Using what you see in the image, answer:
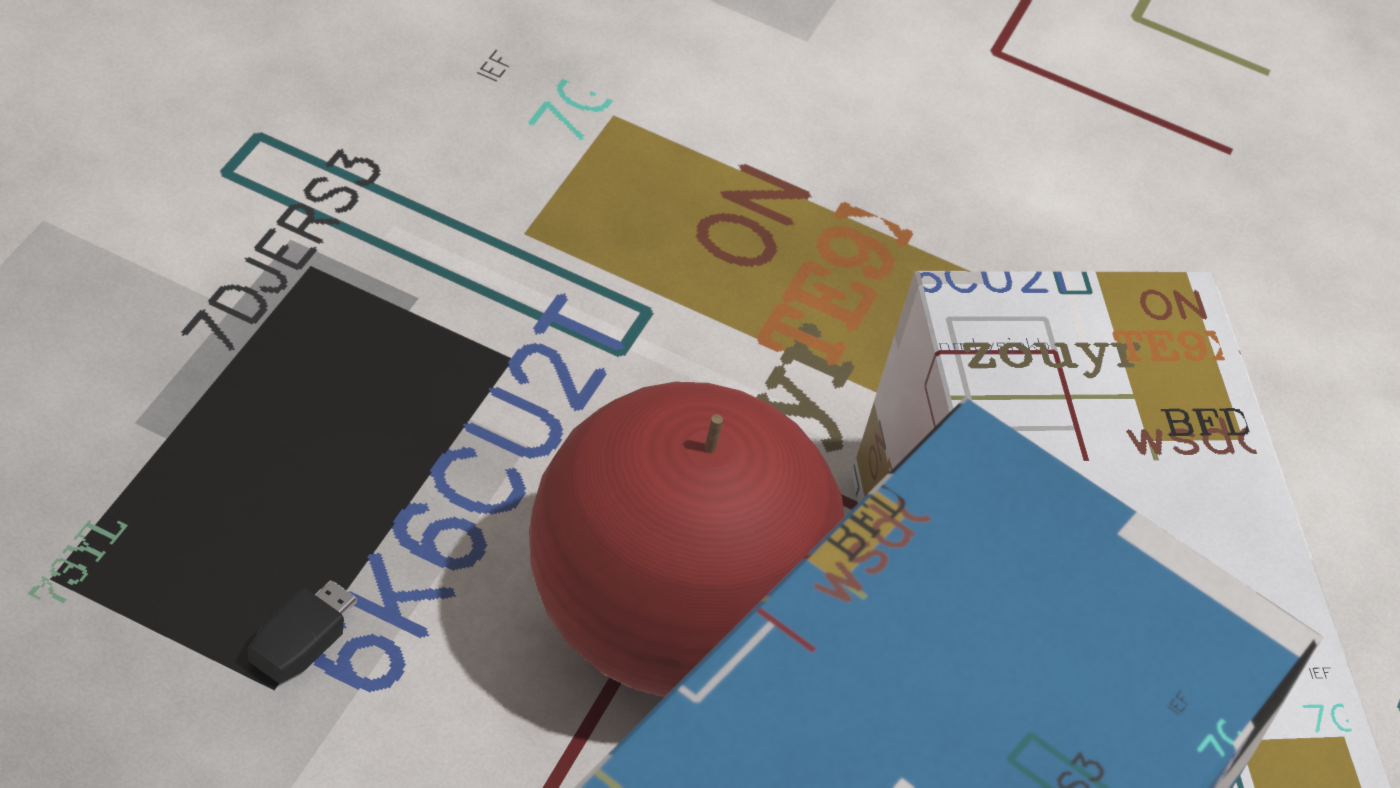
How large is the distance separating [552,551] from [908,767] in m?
0.227

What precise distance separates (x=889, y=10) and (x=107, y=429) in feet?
0.888

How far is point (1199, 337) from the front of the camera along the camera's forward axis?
556 mm

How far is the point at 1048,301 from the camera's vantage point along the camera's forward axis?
0.556 metres

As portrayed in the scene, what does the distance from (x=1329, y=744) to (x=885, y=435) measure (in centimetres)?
13.7

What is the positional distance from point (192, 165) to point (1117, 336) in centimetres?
25.0

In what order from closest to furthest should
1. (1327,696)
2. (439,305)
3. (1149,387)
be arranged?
(1327,696) < (1149,387) < (439,305)

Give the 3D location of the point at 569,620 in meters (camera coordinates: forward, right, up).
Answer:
(0.535, -0.028, -0.049)

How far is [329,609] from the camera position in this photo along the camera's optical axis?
0.557m

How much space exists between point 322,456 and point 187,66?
0.139 meters

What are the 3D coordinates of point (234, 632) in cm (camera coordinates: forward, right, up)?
(55.8, -10.5, -5.4)

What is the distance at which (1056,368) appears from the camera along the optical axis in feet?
1.783

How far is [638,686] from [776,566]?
0.143ft

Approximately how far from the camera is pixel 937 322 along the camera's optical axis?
0.547 metres

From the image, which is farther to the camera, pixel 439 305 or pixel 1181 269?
pixel 1181 269

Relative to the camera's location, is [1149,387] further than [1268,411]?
No

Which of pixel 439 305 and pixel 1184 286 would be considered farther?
pixel 439 305

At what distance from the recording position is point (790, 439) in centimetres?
53.9

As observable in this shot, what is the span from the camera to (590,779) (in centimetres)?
30.6

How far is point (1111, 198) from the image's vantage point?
0.692 m

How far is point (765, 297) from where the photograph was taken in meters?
0.648

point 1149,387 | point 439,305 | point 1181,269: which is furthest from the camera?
point 1181,269

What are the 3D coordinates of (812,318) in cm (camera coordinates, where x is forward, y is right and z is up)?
(64.6, 2.9, 2.0)
